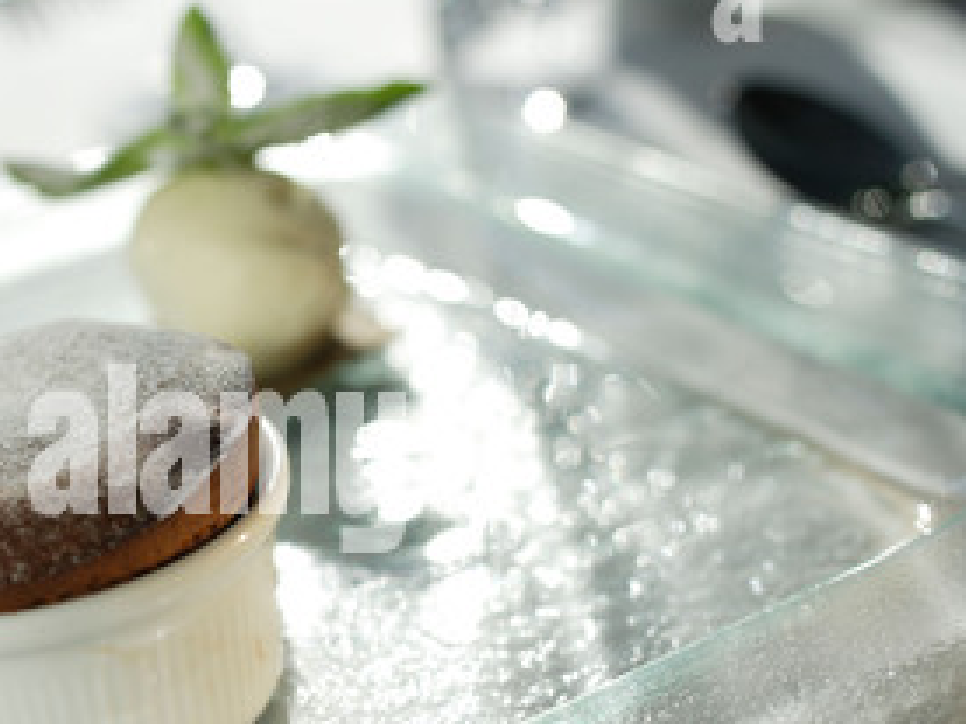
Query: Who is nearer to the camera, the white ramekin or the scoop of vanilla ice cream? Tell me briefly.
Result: The white ramekin, it seems.
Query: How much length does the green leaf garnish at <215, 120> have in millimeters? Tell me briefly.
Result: About 89 mm.
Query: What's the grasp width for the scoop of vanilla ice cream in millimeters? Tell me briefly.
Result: Approximately 46 mm.
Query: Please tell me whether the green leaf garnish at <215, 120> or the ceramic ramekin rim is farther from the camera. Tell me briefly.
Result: I think the green leaf garnish.
